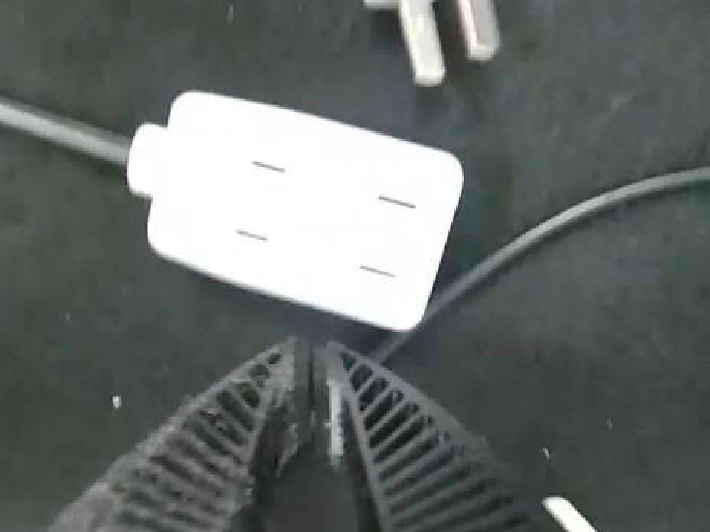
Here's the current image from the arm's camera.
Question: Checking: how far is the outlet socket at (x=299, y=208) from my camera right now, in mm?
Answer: Roughly 118 mm.

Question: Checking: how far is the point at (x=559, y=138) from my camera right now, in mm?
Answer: Roughly 126 mm.

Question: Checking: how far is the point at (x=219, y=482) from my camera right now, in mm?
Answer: Roughly 94 mm.

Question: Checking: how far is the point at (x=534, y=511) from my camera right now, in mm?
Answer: Roughly 89 mm.

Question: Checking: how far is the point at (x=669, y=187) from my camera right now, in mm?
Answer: Roughly 127 mm.

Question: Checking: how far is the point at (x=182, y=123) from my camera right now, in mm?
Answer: Roughly 118 mm.

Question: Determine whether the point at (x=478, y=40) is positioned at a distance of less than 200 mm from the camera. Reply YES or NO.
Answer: YES.

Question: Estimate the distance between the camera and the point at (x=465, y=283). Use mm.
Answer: Roughly 133 mm.

